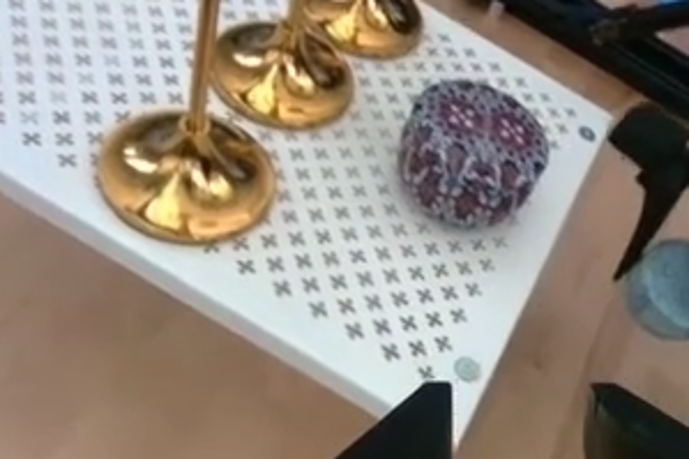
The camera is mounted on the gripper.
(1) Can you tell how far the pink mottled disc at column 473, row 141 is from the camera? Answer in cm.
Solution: 30.7 cm
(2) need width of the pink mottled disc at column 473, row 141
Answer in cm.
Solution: 5.8 cm
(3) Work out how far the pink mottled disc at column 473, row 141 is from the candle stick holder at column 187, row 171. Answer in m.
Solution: 0.113 m
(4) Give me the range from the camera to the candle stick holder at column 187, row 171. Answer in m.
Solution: 0.283 m
